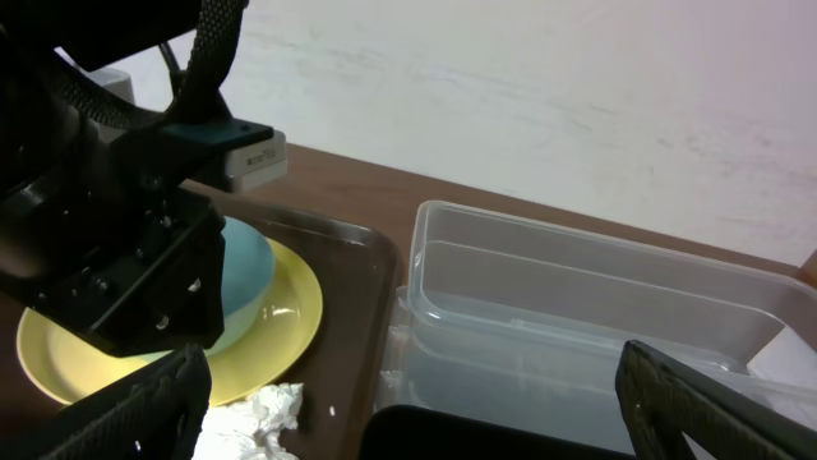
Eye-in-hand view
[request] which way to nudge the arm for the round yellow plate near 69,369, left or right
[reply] Looks like left.
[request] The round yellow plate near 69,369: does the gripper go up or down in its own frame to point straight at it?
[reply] Shift down.
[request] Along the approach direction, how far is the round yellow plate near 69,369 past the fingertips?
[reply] Approximately 11.4 cm.
